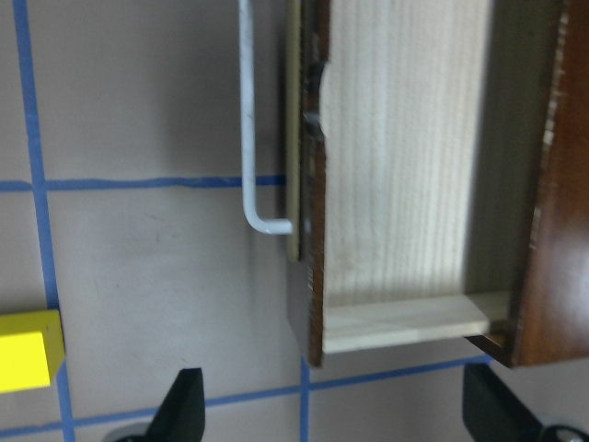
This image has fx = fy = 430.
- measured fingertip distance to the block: 29.5 centimetres
